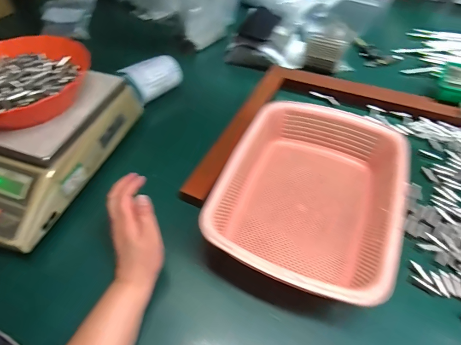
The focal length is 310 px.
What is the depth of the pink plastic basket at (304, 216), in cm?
42.9
